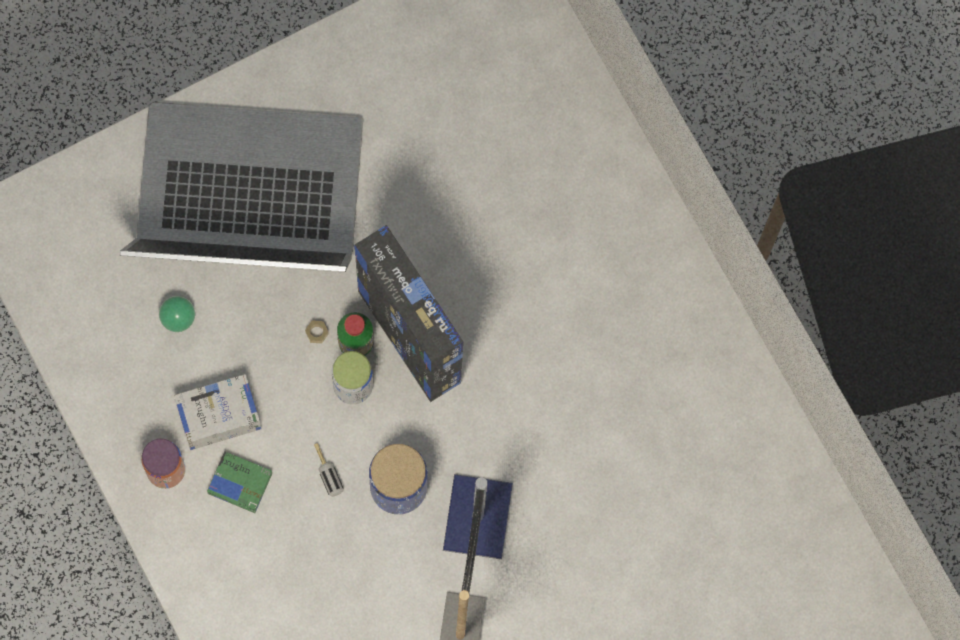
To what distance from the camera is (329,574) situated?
486.1 cm

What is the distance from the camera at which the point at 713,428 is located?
4926mm

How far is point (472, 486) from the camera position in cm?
488.2

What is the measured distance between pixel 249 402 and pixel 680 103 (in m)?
1.335

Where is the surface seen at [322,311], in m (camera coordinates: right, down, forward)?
(-0.247, -0.013, 4.957)

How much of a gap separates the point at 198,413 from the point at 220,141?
0.454m

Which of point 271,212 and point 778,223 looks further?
point 778,223

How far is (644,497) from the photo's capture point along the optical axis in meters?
4.898

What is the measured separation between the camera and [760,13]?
5.888 m

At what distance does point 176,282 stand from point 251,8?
1047 millimetres

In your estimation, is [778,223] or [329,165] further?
[778,223]

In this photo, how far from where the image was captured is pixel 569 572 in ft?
15.974

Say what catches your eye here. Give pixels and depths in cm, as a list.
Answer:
- bottle (355, 333): 483.3 cm
- jar (398, 479): 475.5 cm

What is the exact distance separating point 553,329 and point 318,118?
1.653 feet

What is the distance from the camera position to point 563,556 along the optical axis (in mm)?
4874

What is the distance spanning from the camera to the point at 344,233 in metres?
4.975

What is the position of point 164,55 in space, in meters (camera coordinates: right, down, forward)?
(-0.584, -0.489, 5.847)

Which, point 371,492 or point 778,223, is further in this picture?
point 778,223
